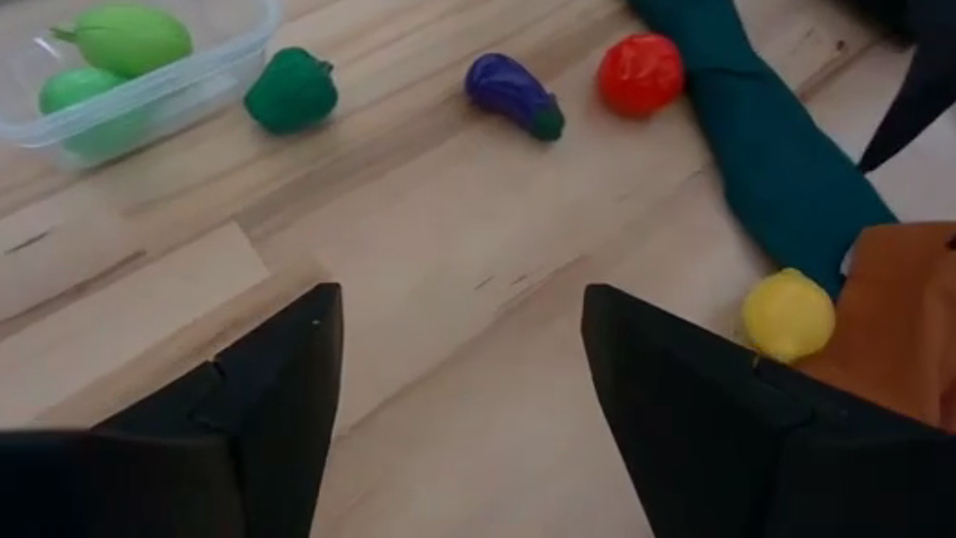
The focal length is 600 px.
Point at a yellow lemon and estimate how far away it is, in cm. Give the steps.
Location: (788, 309)
Edge pixels: (748, 336), (829, 296)
Apparent size = sqrt((829 - 748)^2 + (336 - 296)^2) = 90 px
True size ≈ 4.7 cm
Depth = focal length * true size / apparent size = 600 * 4.7 / 90 = 31.3 cm
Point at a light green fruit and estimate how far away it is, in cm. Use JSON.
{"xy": [133, 39], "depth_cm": 35.0}
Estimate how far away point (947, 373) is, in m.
0.310
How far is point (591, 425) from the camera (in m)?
0.316
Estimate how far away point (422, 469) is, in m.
0.296
